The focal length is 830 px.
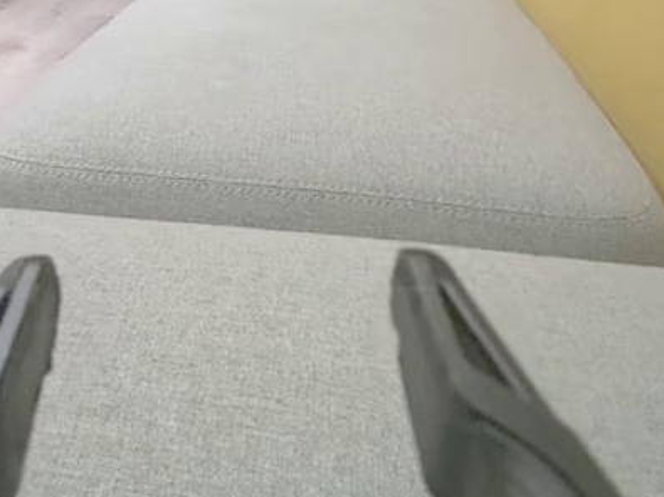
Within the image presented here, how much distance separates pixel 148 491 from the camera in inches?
10.20

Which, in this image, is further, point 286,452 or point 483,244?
point 483,244

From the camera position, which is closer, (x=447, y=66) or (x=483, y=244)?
(x=483, y=244)

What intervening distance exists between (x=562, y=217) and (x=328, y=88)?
0.218 metres

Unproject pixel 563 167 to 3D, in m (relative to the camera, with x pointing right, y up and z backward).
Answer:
(0.172, 0.062, -0.654)

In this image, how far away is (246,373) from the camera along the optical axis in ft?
1.044

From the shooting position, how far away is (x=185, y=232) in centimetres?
44.4

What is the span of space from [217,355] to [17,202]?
0.347 m

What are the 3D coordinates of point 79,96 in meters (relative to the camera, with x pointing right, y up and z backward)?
(-0.211, 0.127, -0.669)

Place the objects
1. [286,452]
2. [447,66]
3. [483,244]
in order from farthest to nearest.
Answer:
[447,66], [483,244], [286,452]

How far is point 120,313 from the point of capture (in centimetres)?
34.7

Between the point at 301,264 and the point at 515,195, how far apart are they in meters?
0.249

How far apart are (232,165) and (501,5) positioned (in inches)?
26.52

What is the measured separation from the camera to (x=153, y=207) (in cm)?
60.1

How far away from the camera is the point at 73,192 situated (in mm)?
600

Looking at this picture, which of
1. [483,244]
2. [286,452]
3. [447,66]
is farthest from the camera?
[447,66]

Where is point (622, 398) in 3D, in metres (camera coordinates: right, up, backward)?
(0.111, -0.058, -0.343)

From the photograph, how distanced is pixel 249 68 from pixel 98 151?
183 mm

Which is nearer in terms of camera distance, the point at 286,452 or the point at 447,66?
the point at 286,452

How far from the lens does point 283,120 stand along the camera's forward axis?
0.653 meters

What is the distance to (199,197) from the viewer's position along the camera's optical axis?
23.67 inches

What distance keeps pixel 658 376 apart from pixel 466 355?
0.299 m

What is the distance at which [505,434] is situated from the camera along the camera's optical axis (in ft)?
0.262
